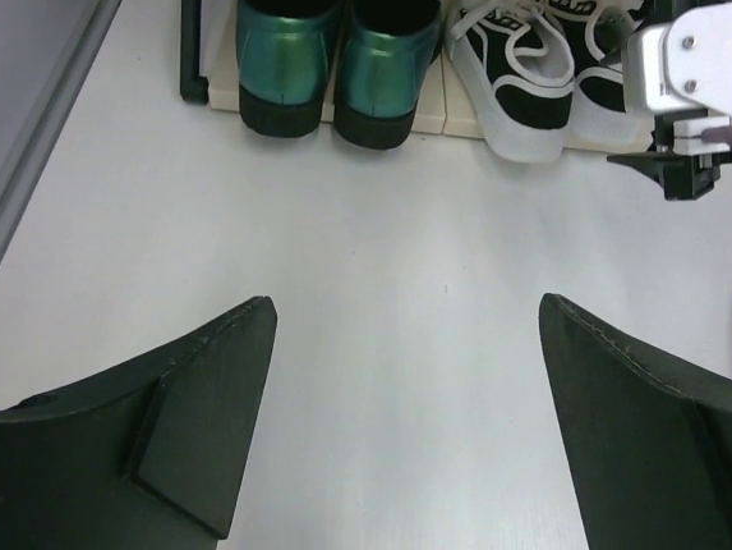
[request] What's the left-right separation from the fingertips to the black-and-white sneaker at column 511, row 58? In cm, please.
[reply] Maybe 9.1 centimetres right.
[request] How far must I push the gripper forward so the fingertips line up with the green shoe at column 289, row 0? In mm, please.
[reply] Close to 352 millimetres.
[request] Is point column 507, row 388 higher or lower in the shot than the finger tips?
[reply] Point column 507, row 388 is lower in the shot.
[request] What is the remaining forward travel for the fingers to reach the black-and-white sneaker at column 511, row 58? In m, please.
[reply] Roughly 0.323 metres.
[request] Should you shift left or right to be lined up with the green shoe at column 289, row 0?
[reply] That's left.
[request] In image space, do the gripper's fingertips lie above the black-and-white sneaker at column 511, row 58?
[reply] No.
